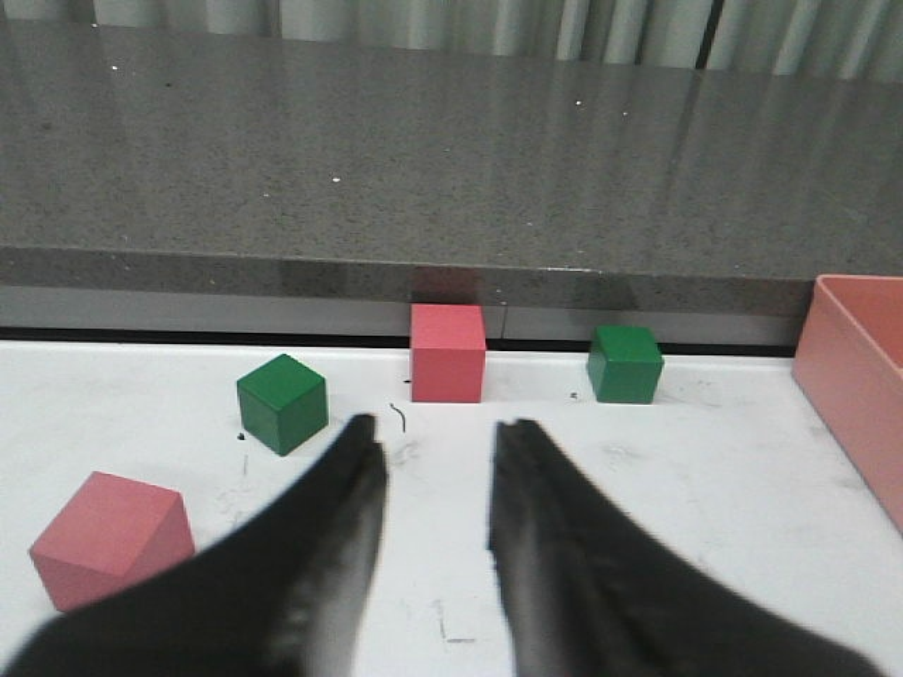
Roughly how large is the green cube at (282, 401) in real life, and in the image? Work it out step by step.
Real span: about 7.2 cm
Edges: (246, 428), (321, 375)
Span in pixels = sqrt((321 - 246)^2 + (428 - 375)^2) = 92 px
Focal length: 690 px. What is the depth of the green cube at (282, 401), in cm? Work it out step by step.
Depth = focal length * real span / span in pixels = 690 * 7.2 / 92 = 54.0 cm
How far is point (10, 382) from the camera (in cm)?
56.6
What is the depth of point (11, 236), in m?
0.570
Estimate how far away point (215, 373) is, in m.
0.593
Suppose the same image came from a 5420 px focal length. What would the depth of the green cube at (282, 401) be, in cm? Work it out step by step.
Depth = focal length * real span / span in pixels = 5420 * 7.2 / 92 = 424.2 cm
